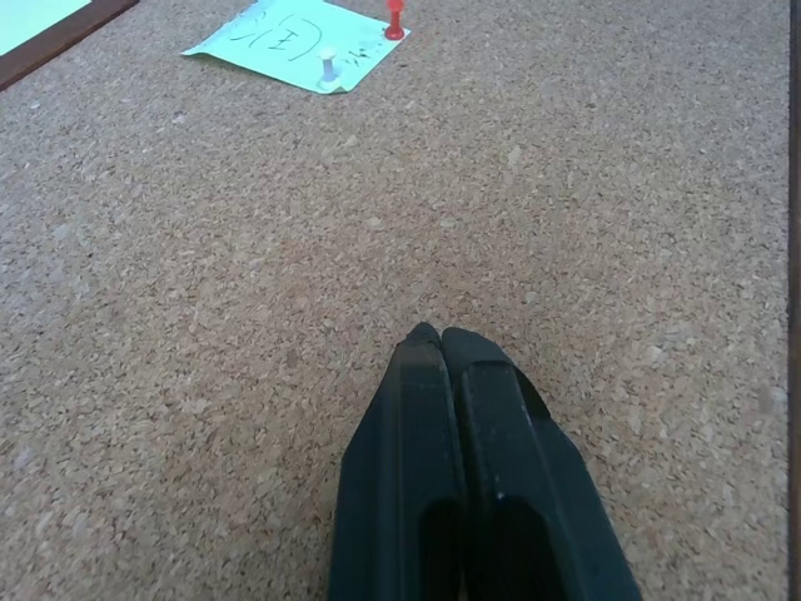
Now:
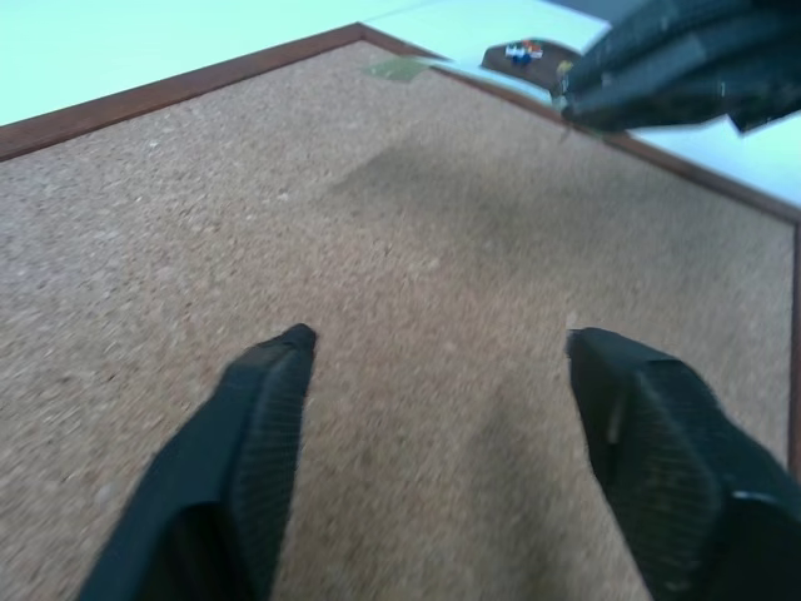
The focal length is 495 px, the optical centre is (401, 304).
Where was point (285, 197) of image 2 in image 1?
[181, 119]
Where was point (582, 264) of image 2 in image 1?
[524, 95]
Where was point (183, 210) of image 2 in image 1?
[74, 164]
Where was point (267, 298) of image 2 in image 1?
[171, 227]
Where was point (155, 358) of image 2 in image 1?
[61, 317]
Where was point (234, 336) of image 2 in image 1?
[140, 273]
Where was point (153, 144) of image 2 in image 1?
[35, 106]
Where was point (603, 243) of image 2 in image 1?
[548, 66]
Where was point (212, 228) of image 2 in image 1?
[106, 173]
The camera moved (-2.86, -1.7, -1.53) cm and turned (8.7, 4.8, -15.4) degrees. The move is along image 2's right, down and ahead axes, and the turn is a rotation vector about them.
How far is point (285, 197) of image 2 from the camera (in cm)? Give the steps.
In image 1: (181, 119)
Lens distortion: small
Corrected for the turn = (181, 119) rotated by (-8.7, -4.8, 15.4) degrees = (190, 139)
Disparity in x = 190 - 285 = -95 px
Pixels from centre = 190 - 401 = -211 px
Depth = (focal length * move right - pixels from centre * move ahead) / disparity = (495 * (-2.86) - (-211) * (-1.53)) / (-95) = (-1415.7 - 322.83) / (-95) = -1738.53 / (-95) = 18.3 cm
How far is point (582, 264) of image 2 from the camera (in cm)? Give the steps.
In image 1: (524, 95)
Lens distortion: small
Corrected for the turn = (524, 95) rotated by (-8.7, -4.8, 15.4) degrees = (515, 213)
Disparity in x = 515 - 582 = -67 px
Pixels from centre = 515 - 401 = 114 px
Depth = (focal length * move right - pixels from centre * move ahead) / disparity = (495 * (-2.86) - 114 * (-1.53)) / (-67) = (-1415.7 - (-174.42)) / (-67) = -1241.28 / (-67) = 18.5 cm
